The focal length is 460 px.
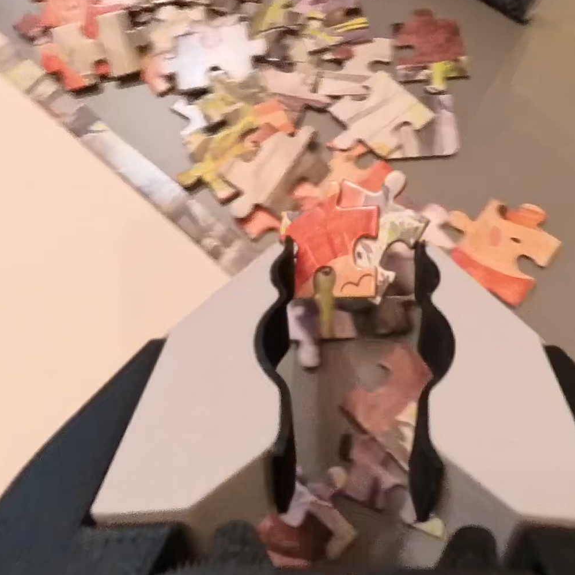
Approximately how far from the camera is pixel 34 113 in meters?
0.225

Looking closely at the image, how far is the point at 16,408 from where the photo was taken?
0.181 meters

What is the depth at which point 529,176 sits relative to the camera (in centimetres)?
17.9

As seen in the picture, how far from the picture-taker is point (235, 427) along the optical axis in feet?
0.252

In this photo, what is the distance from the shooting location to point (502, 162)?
7.20 inches

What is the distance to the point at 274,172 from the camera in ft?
0.630

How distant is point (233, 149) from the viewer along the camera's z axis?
7.84 inches

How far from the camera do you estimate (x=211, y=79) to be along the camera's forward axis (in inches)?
8.25

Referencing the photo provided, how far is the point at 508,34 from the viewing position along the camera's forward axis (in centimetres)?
20.3
